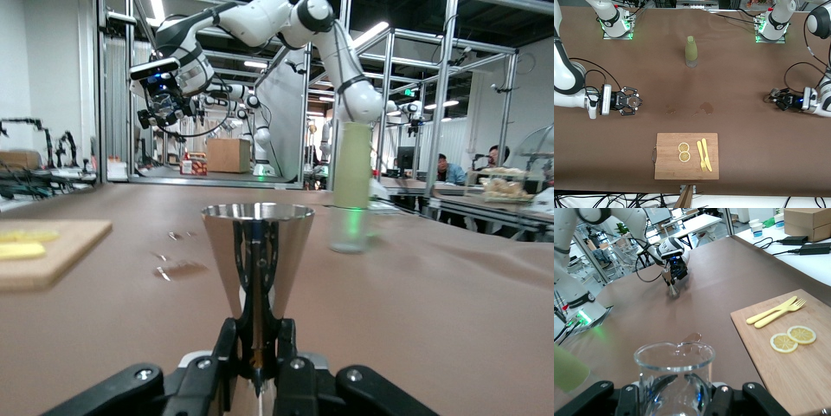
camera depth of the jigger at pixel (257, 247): 11.6 cm
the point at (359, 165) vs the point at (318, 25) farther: The point at (318, 25)
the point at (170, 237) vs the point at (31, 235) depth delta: 12.9 cm
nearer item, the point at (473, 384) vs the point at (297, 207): The point at (297, 207)
